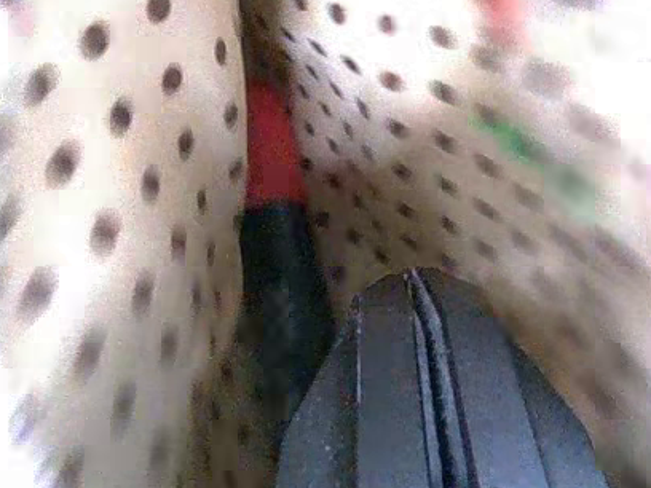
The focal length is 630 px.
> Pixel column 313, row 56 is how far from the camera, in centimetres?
10.5 cm
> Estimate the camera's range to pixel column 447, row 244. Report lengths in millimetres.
96 mm
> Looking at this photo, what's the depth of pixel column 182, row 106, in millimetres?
84 mm
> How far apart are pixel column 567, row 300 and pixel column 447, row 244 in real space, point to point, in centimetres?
2.2 cm
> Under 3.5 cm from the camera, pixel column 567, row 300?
no
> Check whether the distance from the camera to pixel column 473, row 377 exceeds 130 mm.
no
